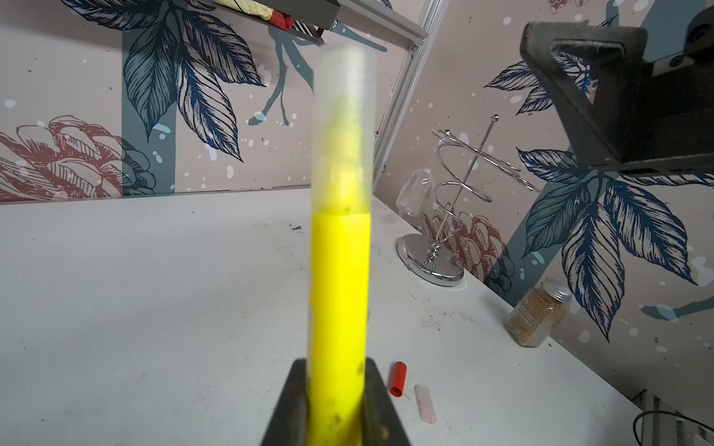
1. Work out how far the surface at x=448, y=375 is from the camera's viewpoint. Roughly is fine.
45 cm
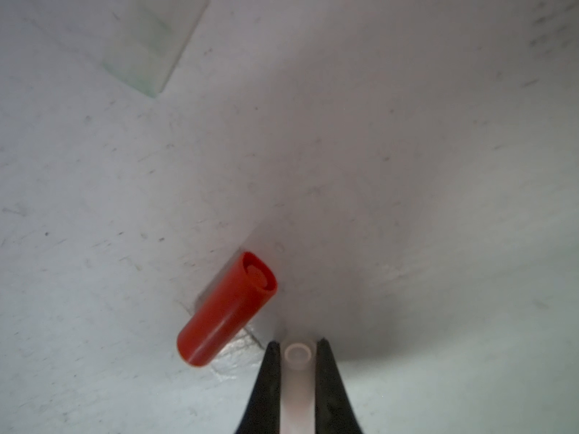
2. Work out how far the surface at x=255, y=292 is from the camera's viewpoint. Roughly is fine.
7 cm
